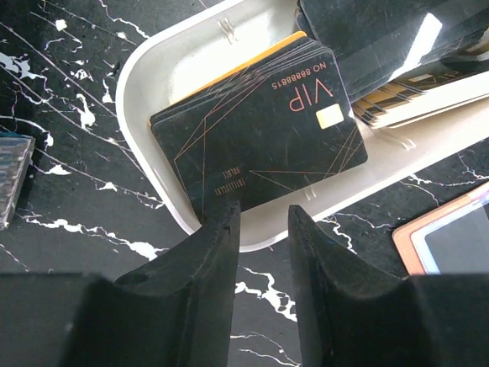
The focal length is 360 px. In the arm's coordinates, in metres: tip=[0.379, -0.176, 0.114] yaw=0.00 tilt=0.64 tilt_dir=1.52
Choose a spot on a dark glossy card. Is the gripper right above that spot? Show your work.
Dark glossy card: at (267, 137)
Spot straight below the gripper: (260, 195)
Offset right in the image ≈ 0.003 m
Offset up in the image ≈ 0.027 m
Image right, in the arm's axes = (cos(yaw), sin(yaw)) = (cos(0.00), sin(0.00)) = (1.000, 0.000)
Image up, in the arm's axes = (-sin(yaw), cos(yaw)) = (0.000, 1.000)
Move = offset right · image right + offset up · image up = 0.003 · (1.000, 0.000) + 0.027 · (0.000, 1.000) = (0.003, 0.027) m
Goal = tip + move = (0.379, -0.176) + (0.003, 0.027) = (0.382, -0.149) m
Length of the move = √(0.003² + 0.027²) = 0.027 m
Lined up (within 0.02 m)? 0.027 ≥ 0.02, so no
